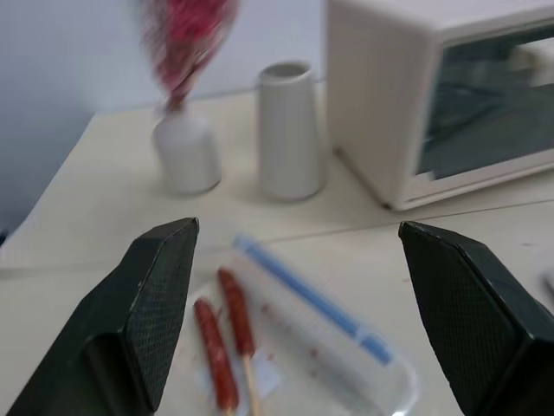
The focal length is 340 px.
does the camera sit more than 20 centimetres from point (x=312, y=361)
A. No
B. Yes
B
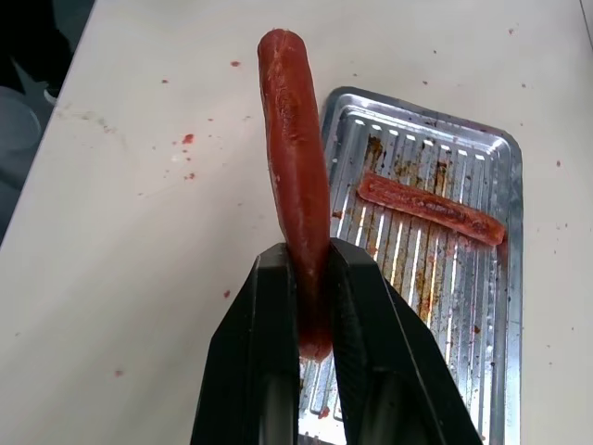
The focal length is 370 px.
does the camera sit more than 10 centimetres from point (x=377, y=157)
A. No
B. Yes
B
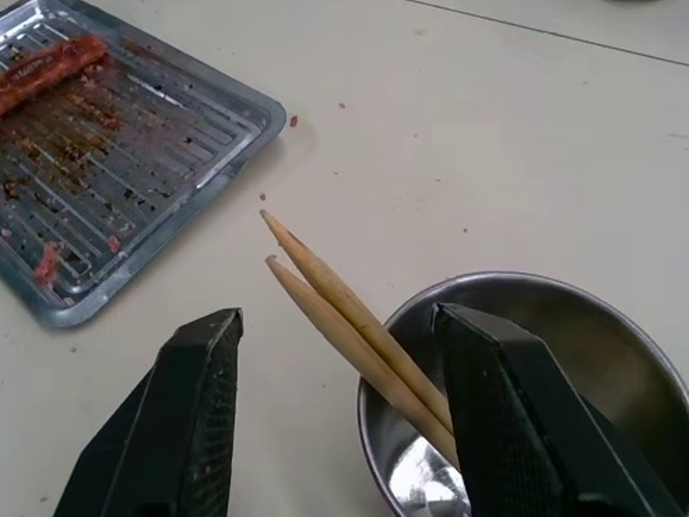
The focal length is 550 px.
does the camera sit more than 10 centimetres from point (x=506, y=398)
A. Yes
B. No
B
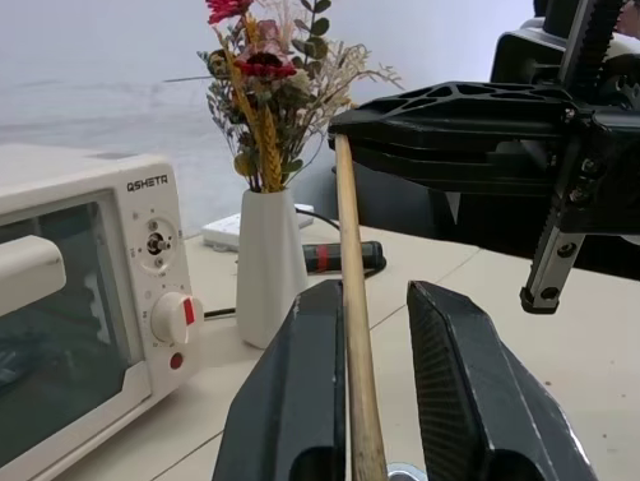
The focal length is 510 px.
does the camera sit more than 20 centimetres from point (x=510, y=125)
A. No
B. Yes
A
